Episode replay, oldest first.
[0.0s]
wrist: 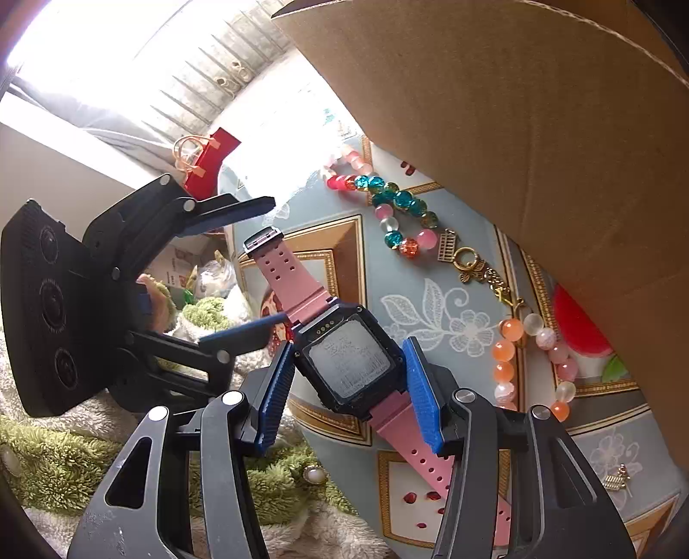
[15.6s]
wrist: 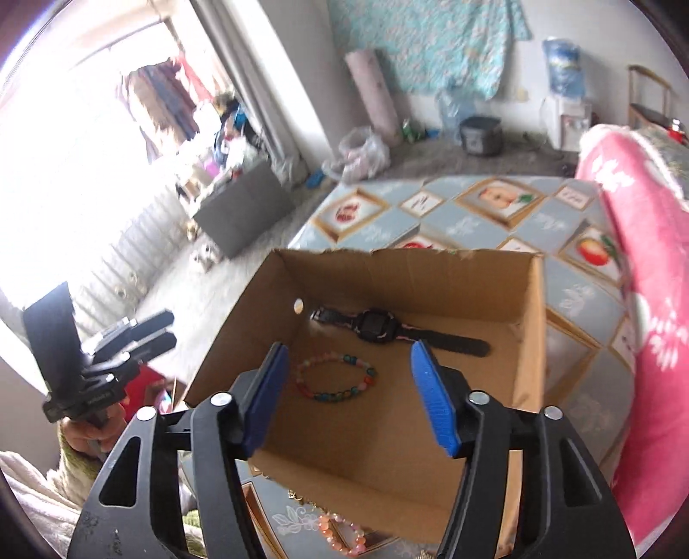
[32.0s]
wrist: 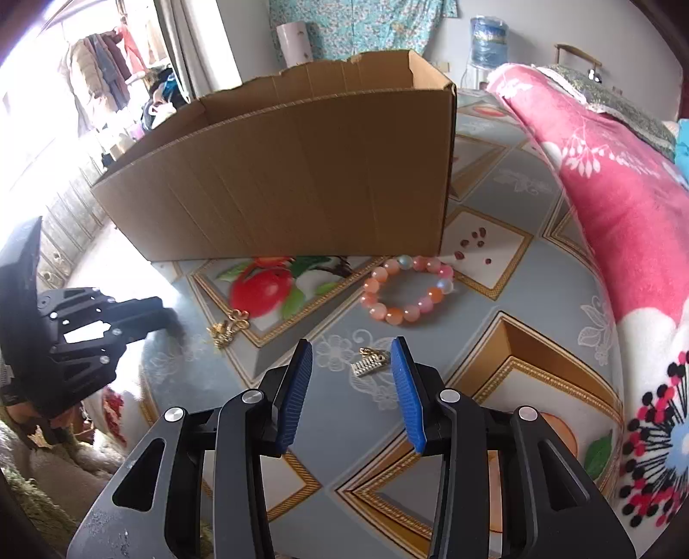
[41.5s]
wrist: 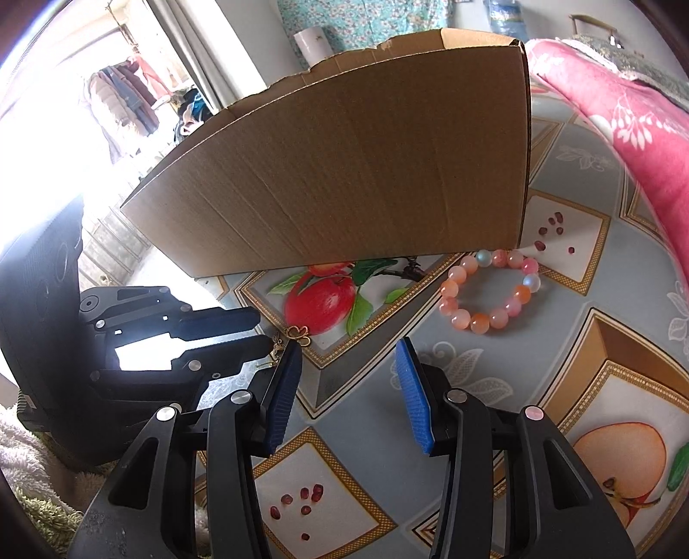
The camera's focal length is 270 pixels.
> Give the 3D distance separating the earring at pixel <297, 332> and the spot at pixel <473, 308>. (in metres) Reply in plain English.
The segment joining the earring at pixel <297, 332> and the spot at pixel <473, 308> has a length of 0.102 m.
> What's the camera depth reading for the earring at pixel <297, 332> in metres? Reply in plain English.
In camera coordinates, the earring at pixel <297, 332> has a depth of 0.157 m.
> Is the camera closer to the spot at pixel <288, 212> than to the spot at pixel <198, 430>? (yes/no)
No
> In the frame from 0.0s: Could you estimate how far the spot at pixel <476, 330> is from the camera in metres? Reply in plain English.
Measured from the camera, the spot at pixel <476, 330> is 0.102 m away.
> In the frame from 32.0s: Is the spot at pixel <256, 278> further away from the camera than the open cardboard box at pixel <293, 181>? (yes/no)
Yes
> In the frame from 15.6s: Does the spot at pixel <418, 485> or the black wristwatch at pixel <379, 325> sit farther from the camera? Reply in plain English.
Of the spot at pixel <418, 485> and the black wristwatch at pixel <379, 325>, the one with the larger depth is the black wristwatch at pixel <379, 325>.
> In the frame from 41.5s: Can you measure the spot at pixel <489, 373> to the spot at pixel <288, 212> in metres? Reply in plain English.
The distance separating the spot at pixel <489, 373> and the spot at pixel <288, 212> is roughly 0.133 m.
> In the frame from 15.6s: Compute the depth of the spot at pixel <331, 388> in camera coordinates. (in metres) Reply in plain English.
The spot at pixel <331, 388> has a depth from the camera of 0.289 m.
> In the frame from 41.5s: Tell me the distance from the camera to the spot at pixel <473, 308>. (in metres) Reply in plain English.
Seen from the camera, the spot at pixel <473, 308> lies at a depth of 0.123 m.
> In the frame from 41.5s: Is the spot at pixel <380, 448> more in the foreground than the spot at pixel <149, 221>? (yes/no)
Yes
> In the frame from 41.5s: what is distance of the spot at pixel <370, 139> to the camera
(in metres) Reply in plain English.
The camera is separated from the spot at pixel <370, 139> by 0.095 m.
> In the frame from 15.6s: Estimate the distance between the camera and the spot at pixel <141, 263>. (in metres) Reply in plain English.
The distance from the camera to the spot at pixel <141, 263> comes out to 1.831 m.
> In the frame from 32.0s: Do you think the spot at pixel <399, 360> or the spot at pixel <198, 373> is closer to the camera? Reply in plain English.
Looking at the spot at pixel <399, 360> and the spot at pixel <198, 373>, what sits nearer the lens is the spot at pixel <399, 360>.
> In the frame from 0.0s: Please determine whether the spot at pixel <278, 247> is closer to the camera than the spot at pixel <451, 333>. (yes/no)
No
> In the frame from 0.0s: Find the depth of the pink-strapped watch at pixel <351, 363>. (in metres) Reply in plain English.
Looking through the camera, the pink-strapped watch at pixel <351, 363> is about 0.108 m away.
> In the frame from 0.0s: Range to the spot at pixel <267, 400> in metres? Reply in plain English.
From where the picture was taken, the spot at pixel <267, 400> is about 0.075 m away.
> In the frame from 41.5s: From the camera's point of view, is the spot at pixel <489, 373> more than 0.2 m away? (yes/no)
No
